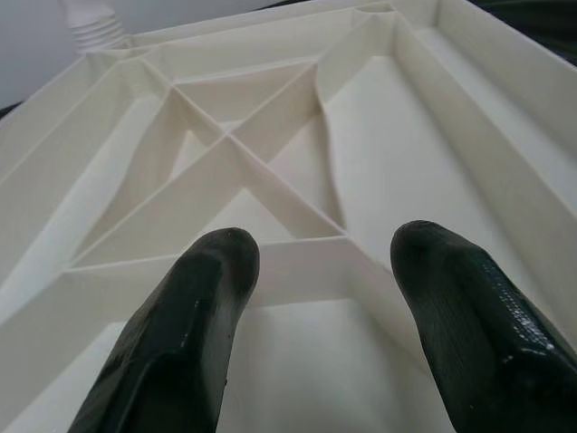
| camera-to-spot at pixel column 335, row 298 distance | 12.7 centimetres |
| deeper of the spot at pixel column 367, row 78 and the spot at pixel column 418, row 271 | The spot at pixel column 367, row 78 |
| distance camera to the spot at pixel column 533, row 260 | 11.8 centimetres |
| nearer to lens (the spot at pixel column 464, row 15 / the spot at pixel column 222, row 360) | The spot at pixel column 222, row 360 |
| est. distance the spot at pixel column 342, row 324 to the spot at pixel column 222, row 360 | 5.7 centimetres |
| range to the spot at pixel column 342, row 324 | 11.9 centimetres |
